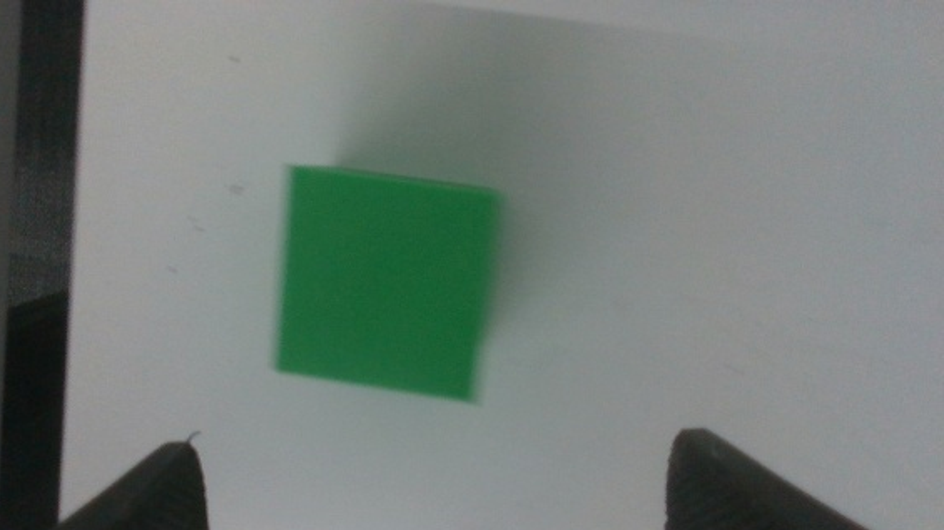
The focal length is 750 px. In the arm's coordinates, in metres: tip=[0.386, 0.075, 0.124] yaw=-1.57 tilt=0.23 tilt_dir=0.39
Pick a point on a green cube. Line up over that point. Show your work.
Green cube: pixel (388, 280)
Where the gripper would land: (456, 371)
Error right in the picture ≈ -0.015 m
Error up in the picture ≈ 0.024 m
Picture right, in the arm's axes = (cos(yaw), sin(yaw)) = (cos(-1.57), sin(-1.57)) = (0.001, -1.000)
Picture up, in the arm's axes = (-sin(yaw), cos(yaw)) = (1.000, 0.001)
Move = error right × picture right + error up × picture up = -0.015 × (0.001, -1.000) + 0.024 × (1.000, 0.001) = (0.024, 0.015) m
Target = tip + move = (0.386, 0.075) + (0.024, 0.015) = (0.410, 0.090) m
Length of the move = √(0.024² + 0.015²) = 0.028 m
Lined up before the move (within 0.02 m)? 0.028 ≥ 0.02, so no
